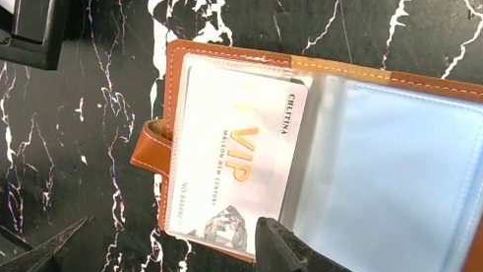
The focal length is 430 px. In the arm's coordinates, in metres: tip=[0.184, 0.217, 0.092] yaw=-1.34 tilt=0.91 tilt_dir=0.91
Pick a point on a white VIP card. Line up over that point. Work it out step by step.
White VIP card: at (242, 107)
Spot straight below the gripper: (267, 190)
Error right in the picture ~ -0.010 m
Error up in the picture ~ 0.038 m
Picture right, in the arm's axes = (cos(yaw), sin(yaw)) = (cos(-1.34), sin(-1.34)) = (0.229, -0.973)
Picture up, in the arm's axes = (-sin(yaw), cos(yaw)) = (0.973, 0.229)
Move = error right * picture right + error up * picture up = -0.010 * (0.229, -0.973) + 0.038 * (0.973, 0.229) = (0.035, 0.018) m
Target = tip + move = (0.184, 0.217) + (0.035, 0.018) = (0.219, 0.235) m
Length of the move = sqrt(0.035**2 + 0.018**2) = 0.039 m
Lined up before moving (within 0.02 m)? 0.039 >= 0.02, so no
